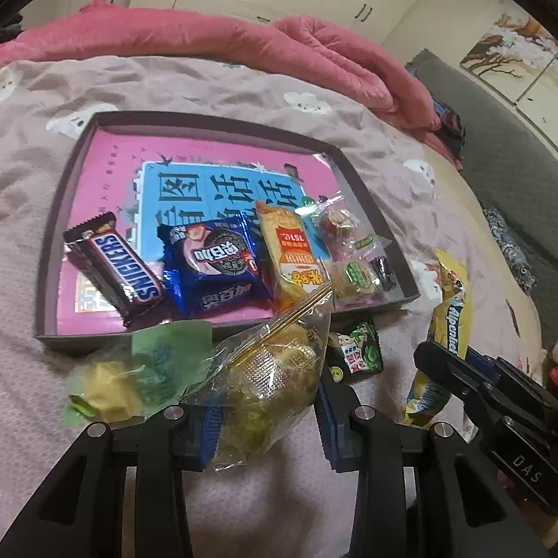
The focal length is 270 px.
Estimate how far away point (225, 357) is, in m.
0.081
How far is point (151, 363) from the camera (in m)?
0.118
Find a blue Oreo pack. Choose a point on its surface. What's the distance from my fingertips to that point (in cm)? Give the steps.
Where the fingertips would meet: pixel (272, 363), depth ≈ 13.1 cm
Blue Oreo pack: pixel (214, 258), depth ≈ 15.8 cm
Forward = object depth − fingertip depth = 15.8 − 13.1 = 2.7 cm
Right of the fingertips ≈ -3.5 cm
Down from the fingertips ≈ -5.6 cm
Straight-line distance = √(forward² + right² + down²) = √(2.7² + (-3.5)² + (-5.6)²) = 7.1 cm
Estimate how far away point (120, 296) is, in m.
0.133
